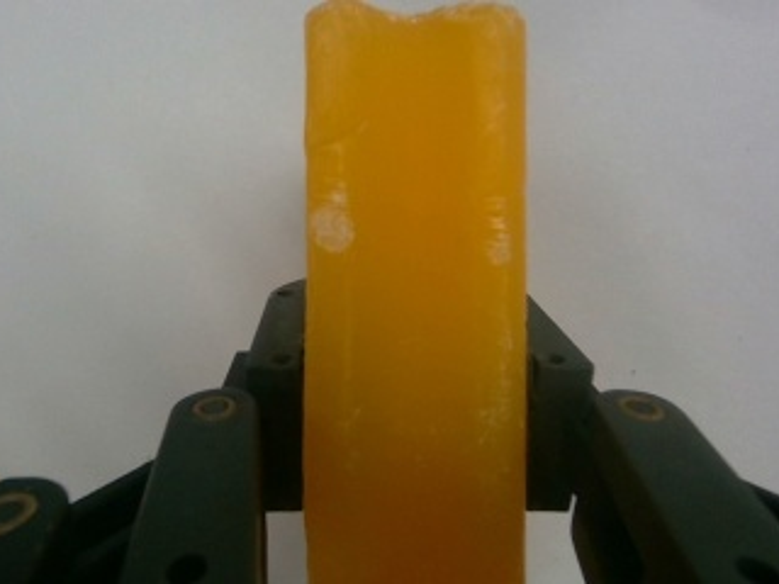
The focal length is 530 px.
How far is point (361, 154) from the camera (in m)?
0.072
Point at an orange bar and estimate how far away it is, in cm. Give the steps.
Position in the image: (412, 135)
Endpoints: (307, 292), (524, 292)
Apparent span = 524 - 307 = 217 px
Actual span: about 3.0 cm
Depth = focal length * actual span / apparent span = 530 * 3.0 / 217 = 7.3 cm
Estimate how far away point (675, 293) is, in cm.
15.2
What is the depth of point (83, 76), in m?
0.165
